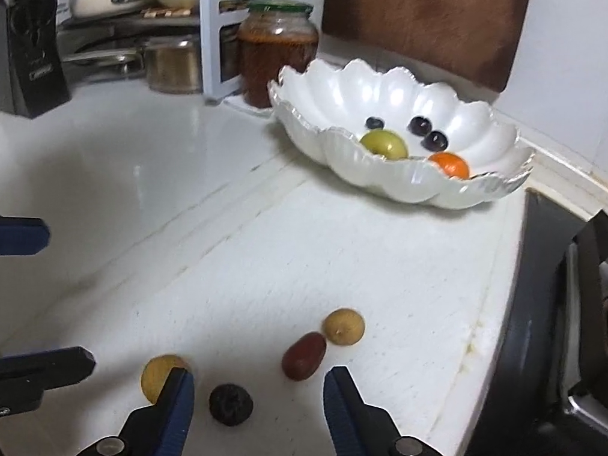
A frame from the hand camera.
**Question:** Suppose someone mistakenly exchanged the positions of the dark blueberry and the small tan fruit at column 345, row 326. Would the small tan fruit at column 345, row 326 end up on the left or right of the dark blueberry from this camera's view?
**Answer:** left

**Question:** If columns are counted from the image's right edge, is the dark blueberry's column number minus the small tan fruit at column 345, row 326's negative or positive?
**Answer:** positive

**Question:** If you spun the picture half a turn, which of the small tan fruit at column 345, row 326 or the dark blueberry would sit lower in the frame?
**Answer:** the small tan fruit

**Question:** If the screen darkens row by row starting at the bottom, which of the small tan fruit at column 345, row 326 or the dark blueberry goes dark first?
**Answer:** the dark blueberry

